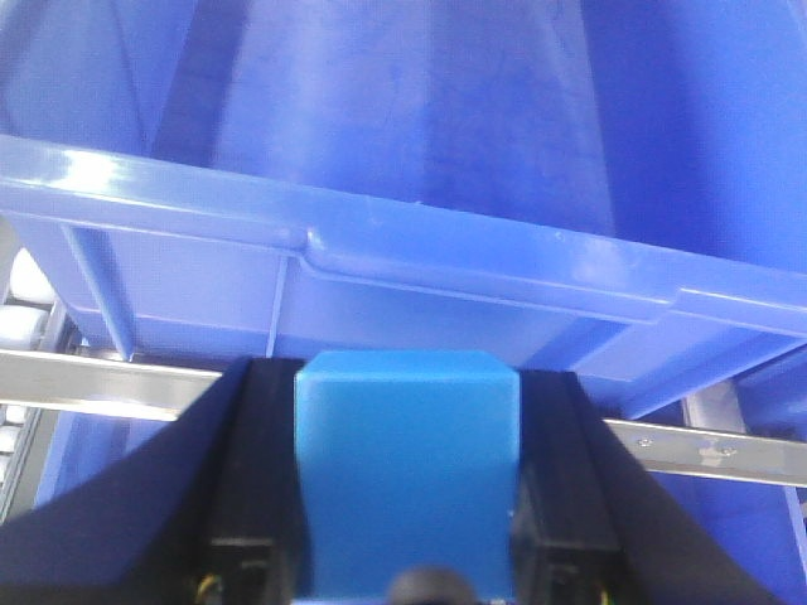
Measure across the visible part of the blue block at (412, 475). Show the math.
Real span ≈ 3.2 cm
Edges: (300, 475), (516, 475)
Span in the image = 516 - 300 = 216 px
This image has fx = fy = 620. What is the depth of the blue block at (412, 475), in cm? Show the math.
Depth = focal length × real span / span in the image = 620 × 3.2 / 216 = 9.2 cm
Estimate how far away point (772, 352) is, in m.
0.246
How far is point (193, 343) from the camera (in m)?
0.304
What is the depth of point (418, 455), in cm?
9.4
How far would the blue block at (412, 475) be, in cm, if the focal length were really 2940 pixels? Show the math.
Depth = focal length × real span / span in the image = 2940 × 3.2 / 216 = 43.6 cm
